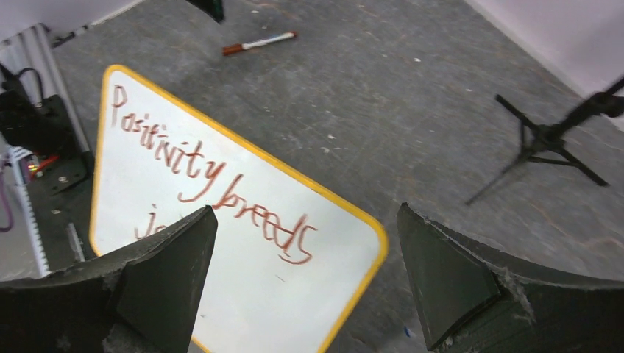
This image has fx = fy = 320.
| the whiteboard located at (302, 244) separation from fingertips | 5.7 inches |
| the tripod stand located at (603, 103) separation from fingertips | 13.6 inches |
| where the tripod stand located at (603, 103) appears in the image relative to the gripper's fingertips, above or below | above |
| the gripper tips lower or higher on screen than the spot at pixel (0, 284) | higher |
